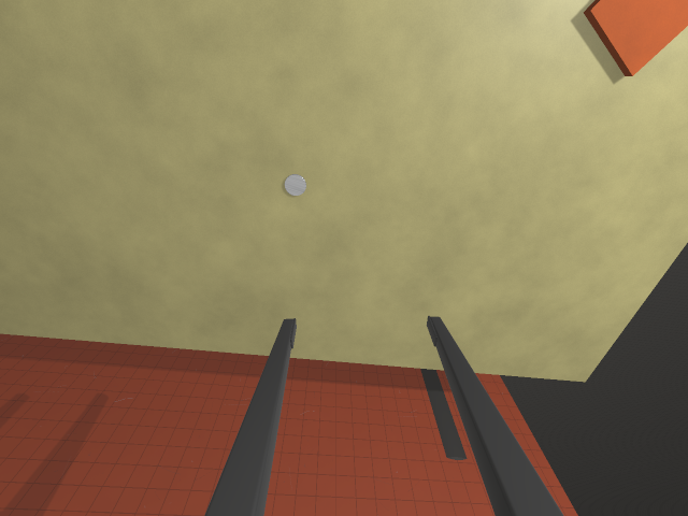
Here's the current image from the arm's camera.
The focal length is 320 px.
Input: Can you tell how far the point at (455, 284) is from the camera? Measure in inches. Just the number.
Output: 12.7
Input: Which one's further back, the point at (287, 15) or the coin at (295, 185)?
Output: coin at (295, 185)
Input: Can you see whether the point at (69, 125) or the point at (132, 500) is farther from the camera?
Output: point at (132, 500)
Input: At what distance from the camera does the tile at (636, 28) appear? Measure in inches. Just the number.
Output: 8.5
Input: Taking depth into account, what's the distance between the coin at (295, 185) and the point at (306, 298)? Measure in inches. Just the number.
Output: 4.7
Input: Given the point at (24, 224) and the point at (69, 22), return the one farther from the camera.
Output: point at (24, 224)
